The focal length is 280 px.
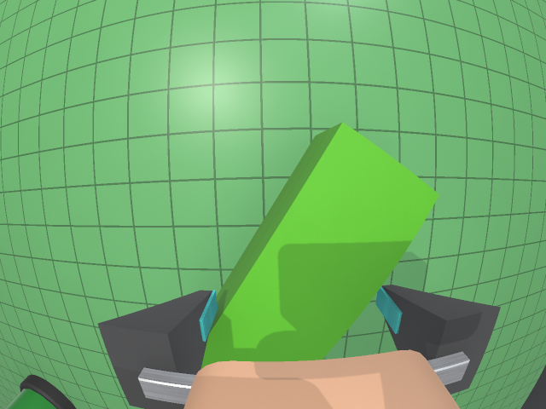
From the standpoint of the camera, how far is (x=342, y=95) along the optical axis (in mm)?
159

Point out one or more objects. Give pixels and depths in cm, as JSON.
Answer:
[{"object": "block", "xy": [319, 252], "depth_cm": 10.8}]

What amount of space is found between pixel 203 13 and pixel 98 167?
0.414ft

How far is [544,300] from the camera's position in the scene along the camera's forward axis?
191mm

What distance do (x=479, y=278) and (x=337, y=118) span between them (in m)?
0.177

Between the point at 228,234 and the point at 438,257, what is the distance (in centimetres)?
15.3

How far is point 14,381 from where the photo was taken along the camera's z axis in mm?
205

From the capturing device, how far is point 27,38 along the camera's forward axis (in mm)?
143

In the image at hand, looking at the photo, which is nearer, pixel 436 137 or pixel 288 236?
pixel 288 236

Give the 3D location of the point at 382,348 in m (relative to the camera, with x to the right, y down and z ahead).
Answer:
(0.088, 0.116, 0.190)

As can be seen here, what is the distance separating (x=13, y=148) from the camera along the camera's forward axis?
15.9 centimetres

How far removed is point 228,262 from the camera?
17.5 cm

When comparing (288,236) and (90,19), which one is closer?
(288,236)

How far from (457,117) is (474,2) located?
115 mm

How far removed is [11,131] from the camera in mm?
156

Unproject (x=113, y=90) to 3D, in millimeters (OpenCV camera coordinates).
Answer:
(-108, -77, 155)

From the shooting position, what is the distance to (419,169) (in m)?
0.167
